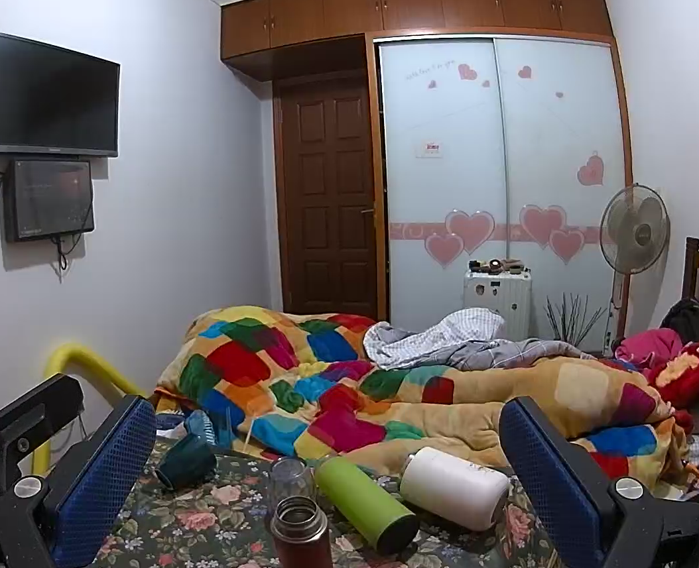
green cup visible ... Yes.
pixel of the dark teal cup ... (186, 461)
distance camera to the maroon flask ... 34.9 cm.
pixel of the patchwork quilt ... (370, 385)
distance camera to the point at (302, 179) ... 313.4 cm.
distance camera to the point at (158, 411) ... 105.6 cm.
